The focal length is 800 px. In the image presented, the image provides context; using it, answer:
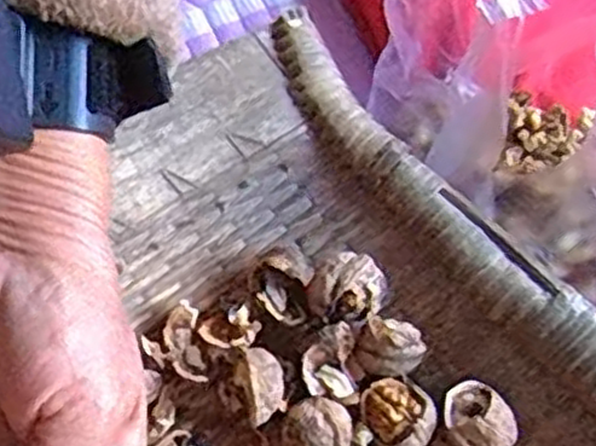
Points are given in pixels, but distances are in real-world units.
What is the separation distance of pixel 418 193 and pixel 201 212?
0.098m

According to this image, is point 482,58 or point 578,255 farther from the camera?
point 578,255

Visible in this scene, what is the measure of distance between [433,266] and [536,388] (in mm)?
69

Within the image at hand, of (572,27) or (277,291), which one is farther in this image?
(572,27)

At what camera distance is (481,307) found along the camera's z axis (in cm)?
35.4

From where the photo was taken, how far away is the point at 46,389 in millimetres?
224

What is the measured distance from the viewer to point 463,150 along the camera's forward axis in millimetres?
437

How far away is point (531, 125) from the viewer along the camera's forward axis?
445 millimetres

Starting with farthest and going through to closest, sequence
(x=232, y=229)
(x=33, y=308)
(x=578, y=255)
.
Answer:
(x=578, y=255) → (x=232, y=229) → (x=33, y=308)

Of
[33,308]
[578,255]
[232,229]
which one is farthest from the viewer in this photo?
[578,255]

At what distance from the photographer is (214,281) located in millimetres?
359

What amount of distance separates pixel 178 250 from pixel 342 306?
7.7 centimetres

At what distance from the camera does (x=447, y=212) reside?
14.23 inches

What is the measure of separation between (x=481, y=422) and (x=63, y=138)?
20.2cm

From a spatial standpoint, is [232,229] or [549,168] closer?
[232,229]

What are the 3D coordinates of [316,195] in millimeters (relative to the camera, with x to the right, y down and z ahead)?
(8, -13, 375)

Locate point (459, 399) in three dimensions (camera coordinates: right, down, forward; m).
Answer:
(0.071, 0.077, 0.349)

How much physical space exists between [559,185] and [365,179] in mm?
121

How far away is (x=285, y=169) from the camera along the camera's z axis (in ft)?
1.224

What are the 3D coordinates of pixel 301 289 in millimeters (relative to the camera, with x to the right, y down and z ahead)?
(2, 28, 342)

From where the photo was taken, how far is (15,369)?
0.755ft

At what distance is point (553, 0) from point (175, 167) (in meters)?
0.235

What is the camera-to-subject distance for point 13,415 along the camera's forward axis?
230 millimetres
